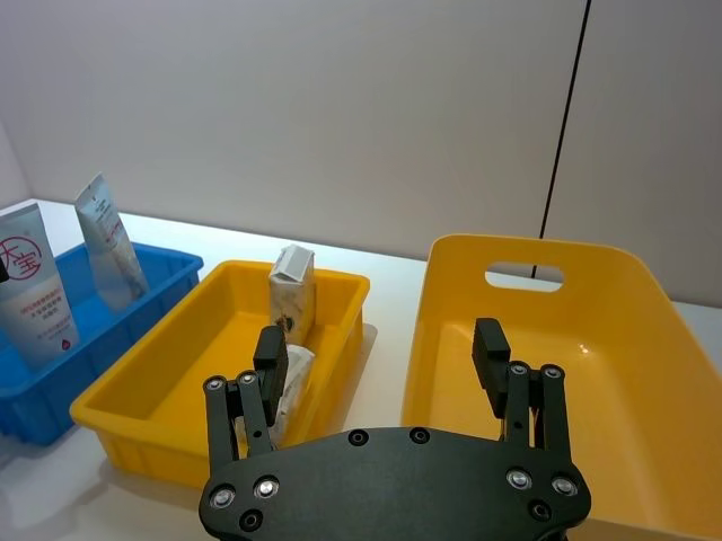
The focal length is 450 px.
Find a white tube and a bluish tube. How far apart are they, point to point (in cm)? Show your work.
White tube: pixel (33, 295), depth ≈ 38.4 cm
Bluish tube: pixel (107, 241), depth ≈ 44.4 cm
Offset in the image plane ≈ 6.0 cm
Depth offset = 44.4 - 38.4 = 6.0 cm
Distance = sqrt(offset in the image plane^2 + depth offset^2) = sqrt(6.0^2 + 6.0^2) = 8.5 cm
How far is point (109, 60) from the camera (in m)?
0.65
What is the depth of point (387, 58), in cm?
53.0
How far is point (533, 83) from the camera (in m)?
0.49
